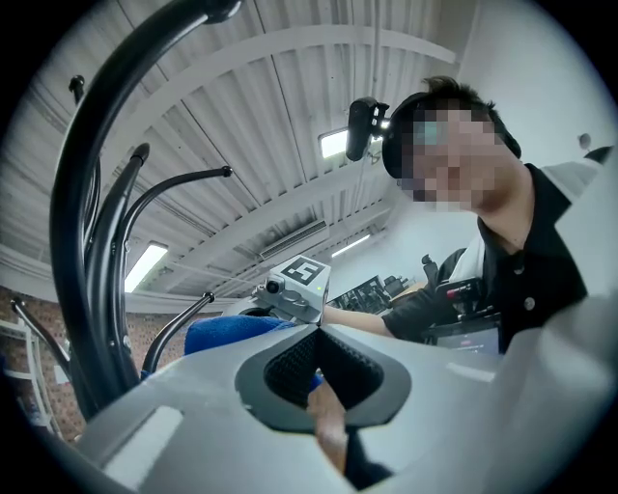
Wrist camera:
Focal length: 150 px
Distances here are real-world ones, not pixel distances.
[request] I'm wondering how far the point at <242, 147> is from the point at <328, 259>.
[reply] Somewhere around 400 cm.
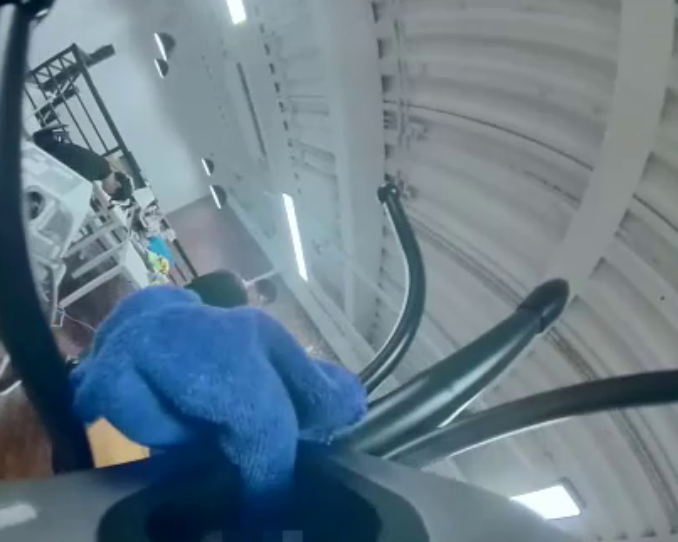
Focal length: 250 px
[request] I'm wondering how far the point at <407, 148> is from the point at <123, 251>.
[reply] Somewhere around 250 cm.
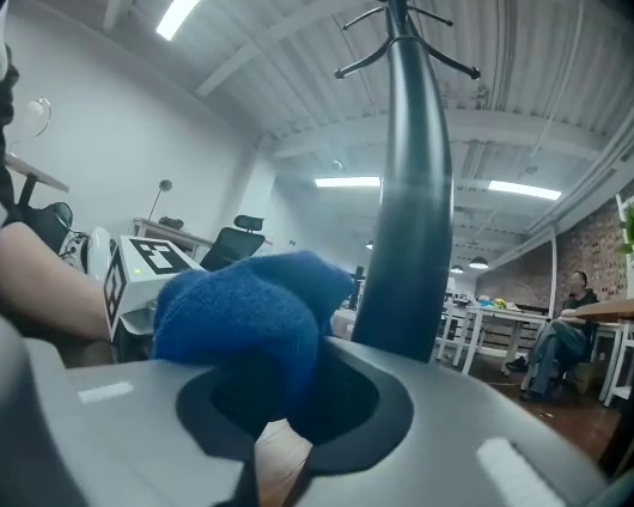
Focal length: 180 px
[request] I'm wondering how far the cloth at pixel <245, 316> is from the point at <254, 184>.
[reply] Somewhere around 318 cm.
